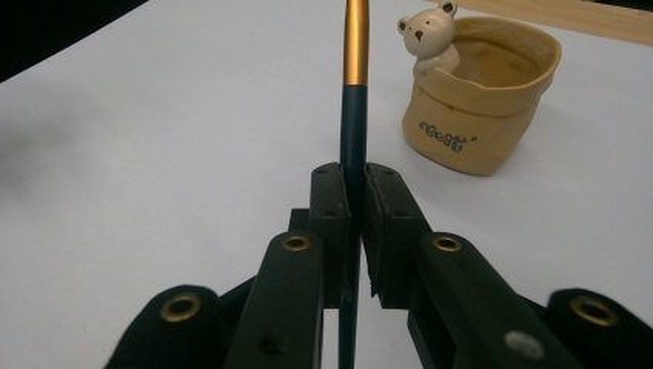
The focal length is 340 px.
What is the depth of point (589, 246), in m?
0.195
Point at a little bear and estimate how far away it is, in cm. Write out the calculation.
Location: (427, 36)
Edge pixels: (406, 41), (453, 35)
Apparent size = √((453 - 406)² + (41 - 35)²) = 47 px
True size ≈ 2.5 cm
Distance from the camera = focal length · true size / apparent size = 340 · 2.5 / 47 = 18.1 cm
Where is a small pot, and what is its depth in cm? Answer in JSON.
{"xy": [482, 108], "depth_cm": 18.4}
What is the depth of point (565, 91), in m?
0.269
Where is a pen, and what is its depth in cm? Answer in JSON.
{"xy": [354, 93], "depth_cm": 8.6}
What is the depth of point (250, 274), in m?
0.220
